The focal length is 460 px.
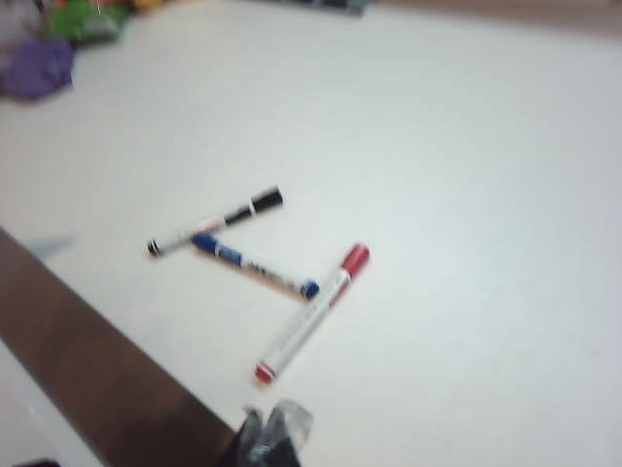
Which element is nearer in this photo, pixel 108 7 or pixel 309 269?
pixel 309 269

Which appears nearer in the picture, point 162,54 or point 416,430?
point 416,430

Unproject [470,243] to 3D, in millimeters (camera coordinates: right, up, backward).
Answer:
(141, -9, -410)

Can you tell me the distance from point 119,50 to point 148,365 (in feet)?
2.048

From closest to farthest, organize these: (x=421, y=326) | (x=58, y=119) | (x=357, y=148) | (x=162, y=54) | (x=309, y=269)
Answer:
(x=421, y=326)
(x=309, y=269)
(x=357, y=148)
(x=58, y=119)
(x=162, y=54)

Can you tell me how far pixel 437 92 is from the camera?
1.825 feet

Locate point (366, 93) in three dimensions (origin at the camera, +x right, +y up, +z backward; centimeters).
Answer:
(7.0, 17.7, -58.5)

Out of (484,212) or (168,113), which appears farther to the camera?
(168,113)

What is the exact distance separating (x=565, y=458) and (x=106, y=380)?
1.145 feet

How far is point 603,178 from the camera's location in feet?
1.398

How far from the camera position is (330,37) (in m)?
0.693

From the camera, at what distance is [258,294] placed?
420 mm

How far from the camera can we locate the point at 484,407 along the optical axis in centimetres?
32.3

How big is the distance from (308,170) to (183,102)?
0.843ft

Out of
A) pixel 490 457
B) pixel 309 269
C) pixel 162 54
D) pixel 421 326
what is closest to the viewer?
pixel 490 457

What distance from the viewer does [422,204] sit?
1.476 feet

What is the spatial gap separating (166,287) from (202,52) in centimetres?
45.3

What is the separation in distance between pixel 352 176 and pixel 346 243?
9.0cm

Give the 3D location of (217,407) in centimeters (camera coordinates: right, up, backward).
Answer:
(-7.2, -13.4, -36.0)

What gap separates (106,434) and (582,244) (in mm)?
413

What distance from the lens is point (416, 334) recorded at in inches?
14.39

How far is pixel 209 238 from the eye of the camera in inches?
18.06

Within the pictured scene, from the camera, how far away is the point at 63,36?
2.662 ft
